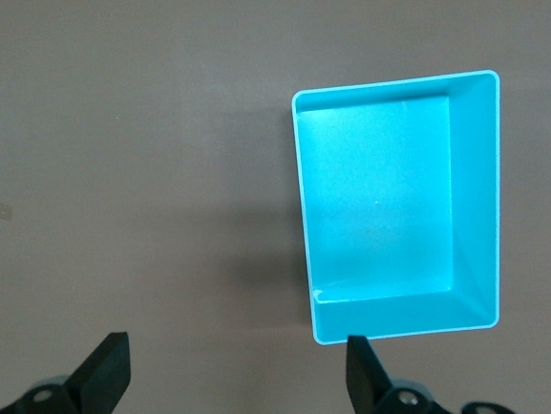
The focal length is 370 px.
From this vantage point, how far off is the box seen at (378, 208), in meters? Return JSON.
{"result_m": 0.552}
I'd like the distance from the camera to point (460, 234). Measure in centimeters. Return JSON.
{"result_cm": 53.8}
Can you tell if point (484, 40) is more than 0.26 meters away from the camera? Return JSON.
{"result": true}
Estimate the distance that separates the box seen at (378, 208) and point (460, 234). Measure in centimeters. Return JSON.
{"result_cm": 12.1}
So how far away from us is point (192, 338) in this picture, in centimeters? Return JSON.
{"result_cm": 58.2}
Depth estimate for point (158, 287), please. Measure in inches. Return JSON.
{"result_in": 22.3}
